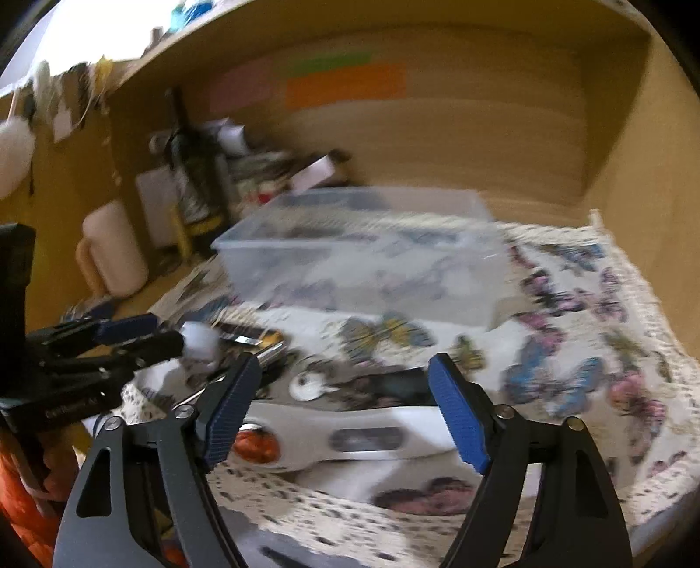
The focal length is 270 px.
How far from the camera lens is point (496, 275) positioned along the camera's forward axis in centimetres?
17.7

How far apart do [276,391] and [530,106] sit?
1.642 feet

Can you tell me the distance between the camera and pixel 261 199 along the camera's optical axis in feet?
1.295

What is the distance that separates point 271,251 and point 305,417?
14.2cm

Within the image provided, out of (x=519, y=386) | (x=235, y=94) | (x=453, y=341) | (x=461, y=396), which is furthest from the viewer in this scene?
(x=235, y=94)

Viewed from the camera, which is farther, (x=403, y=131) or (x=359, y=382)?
(x=403, y=131)

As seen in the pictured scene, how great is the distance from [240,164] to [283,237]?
0.457 ft

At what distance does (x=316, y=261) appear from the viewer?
218 millimetres

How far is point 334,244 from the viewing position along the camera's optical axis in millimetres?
203

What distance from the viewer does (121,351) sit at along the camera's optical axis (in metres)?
0.114

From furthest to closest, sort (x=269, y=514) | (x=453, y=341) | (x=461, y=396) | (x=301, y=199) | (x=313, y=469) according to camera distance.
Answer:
1. (x=301, y=199)
2. (x=453, y=341)
3. (x=313, y=469)
4. (x=269, y=514)
5. (x=461, y=396)

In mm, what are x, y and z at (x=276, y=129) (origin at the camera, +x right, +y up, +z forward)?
(-123, 296, 423)

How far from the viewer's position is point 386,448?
0.132 metres

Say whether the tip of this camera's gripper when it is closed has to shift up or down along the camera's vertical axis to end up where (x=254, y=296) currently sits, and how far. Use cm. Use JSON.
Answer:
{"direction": "up", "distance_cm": 3.0}

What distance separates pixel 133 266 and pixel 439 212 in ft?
1.531

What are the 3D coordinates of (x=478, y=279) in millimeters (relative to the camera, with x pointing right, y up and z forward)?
(101, 8, 185)

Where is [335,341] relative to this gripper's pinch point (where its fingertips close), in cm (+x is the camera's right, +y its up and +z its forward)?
(-0.8, -0.7, 9.0)

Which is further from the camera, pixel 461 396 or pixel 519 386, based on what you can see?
pixel 519 386

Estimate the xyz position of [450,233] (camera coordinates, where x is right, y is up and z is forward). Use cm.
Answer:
(14.9, 7.9, 35.1)

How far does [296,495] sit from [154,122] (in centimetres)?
60.8

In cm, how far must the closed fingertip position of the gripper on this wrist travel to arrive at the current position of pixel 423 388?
6.4

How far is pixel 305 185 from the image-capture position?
39.7cm

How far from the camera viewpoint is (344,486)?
0.398ft

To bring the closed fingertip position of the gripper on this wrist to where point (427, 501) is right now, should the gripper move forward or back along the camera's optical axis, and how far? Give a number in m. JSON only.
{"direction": "back", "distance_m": 0.023}

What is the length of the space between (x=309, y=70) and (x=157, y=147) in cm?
30.3

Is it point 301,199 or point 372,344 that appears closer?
point 372,344

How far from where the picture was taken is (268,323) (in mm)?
245
